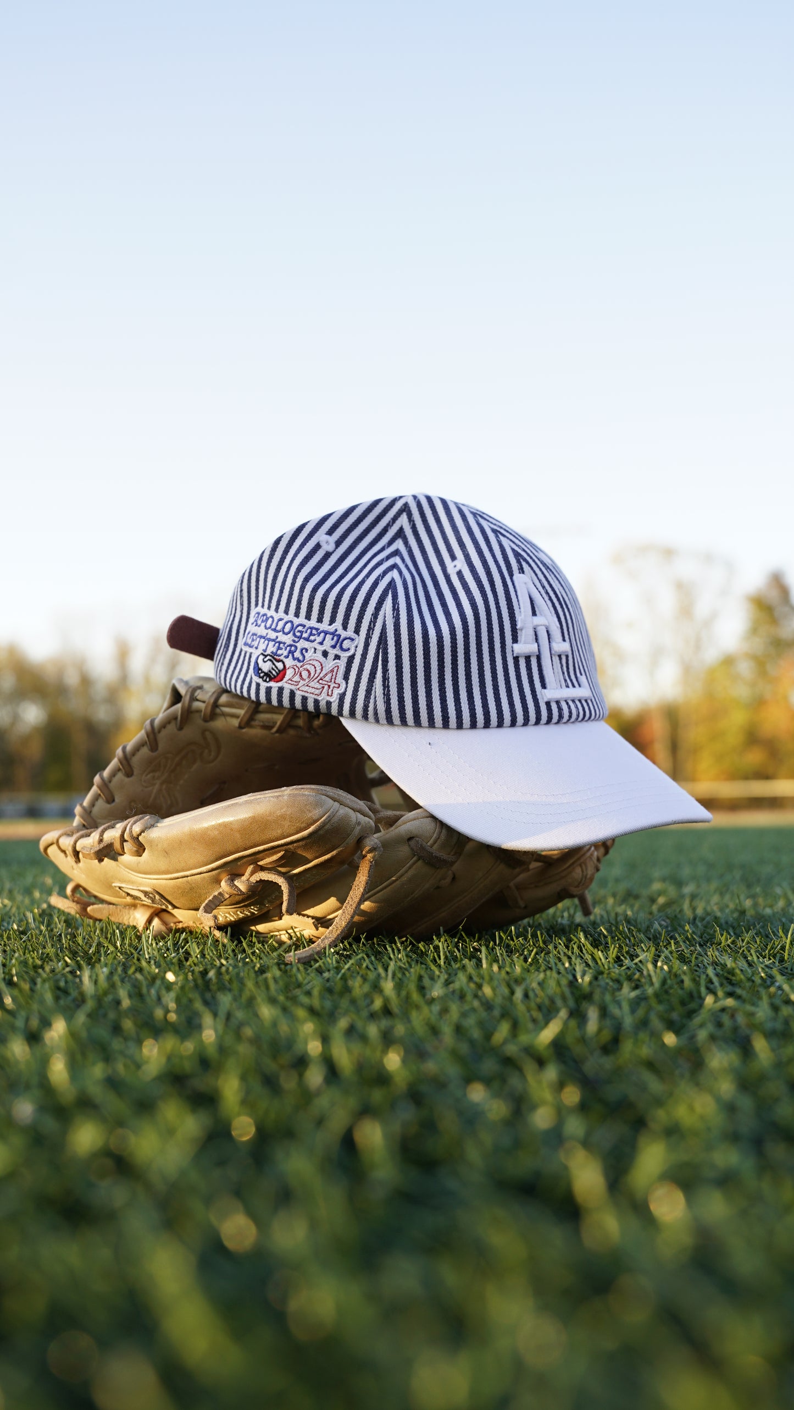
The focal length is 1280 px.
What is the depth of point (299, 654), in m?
0.636
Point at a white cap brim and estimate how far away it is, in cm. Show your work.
Position in the image: (528, 781)
Endpoints: (342, 722), (708, 813)
Apparent span = √((708 − 342)² + (813 − 722)²) = 377 px
Real span ≈ 17.8 cm
Distance from the camera = focal length × real span ÷ apparent span = 1280 × 17.8 ÷ 377 = 60.4 cm
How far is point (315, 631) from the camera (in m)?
0.635
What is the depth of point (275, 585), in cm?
66.1
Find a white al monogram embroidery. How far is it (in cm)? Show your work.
Position in the image: (544, 640)
Endpoints: (517, 573), (567, 700)
Apparent span = √((567 − 517)² + (700 − 573)²) = 136 px
Real span ≈ 6.9 cm
Distance from the camera = focal length × real span ÷ apparent span = 1280 × 6.9 ÷ 136 = 64.9 cm
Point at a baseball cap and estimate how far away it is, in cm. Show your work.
Position in the image: (444, 668)
Endpoints: (262, 554), (705, 821)
Apparent span = √((705 − 262)² + (821 − 554)²) = 517 px
Real span ≈ 25.5 cm
Distance from the camera = focal length × real span ÷ apparent span = 1280 × 25.5 ÷ 517 = 63.1 cm
